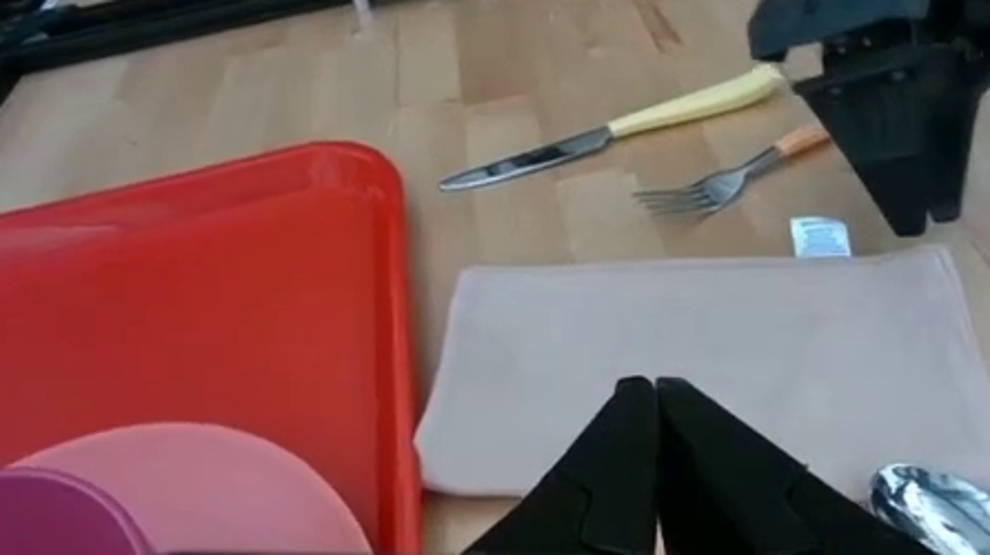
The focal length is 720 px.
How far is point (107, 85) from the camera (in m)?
0.579
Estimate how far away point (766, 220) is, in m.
0.375
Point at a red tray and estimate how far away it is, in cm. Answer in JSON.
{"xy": [189, 296], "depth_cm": 39.3}
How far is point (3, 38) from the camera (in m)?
0.630
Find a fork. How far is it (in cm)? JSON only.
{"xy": [702, 196], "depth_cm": 39.1}
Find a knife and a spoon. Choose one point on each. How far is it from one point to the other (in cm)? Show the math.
Knife: pixel (758, 83), depth ~ 43.8 cm
Spoon: pixel (924, 502), depth ~ 24.9 cm
Difference in the image plane ~ 20.0 cm
Depth difference = 43.8 - 24.9 = 18.9 cm
Straight-line distance = sqrt(difference in the image plane**2 + depth difference**2) = sqrt(20.0**2 + 18.9**2) = 27.5 cm
